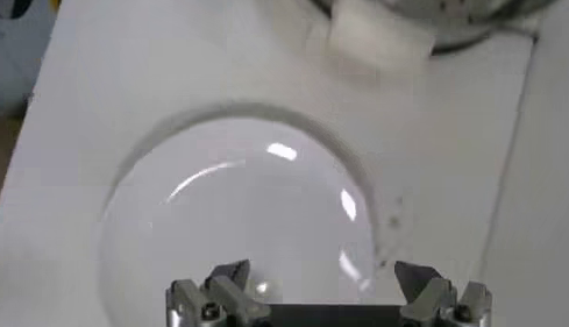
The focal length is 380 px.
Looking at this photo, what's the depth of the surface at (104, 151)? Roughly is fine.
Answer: Around 17 inches.
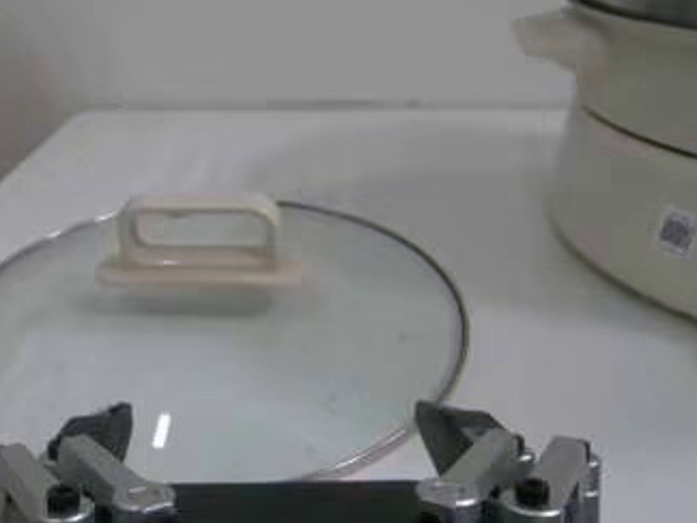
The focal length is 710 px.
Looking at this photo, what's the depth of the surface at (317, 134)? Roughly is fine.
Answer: Around 26 inches.
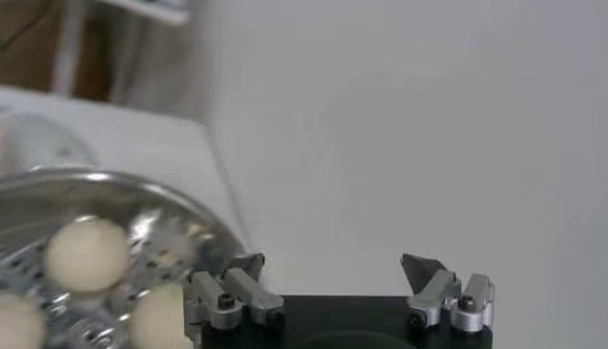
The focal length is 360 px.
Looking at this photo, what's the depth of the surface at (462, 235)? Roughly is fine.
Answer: Around 15 inches.
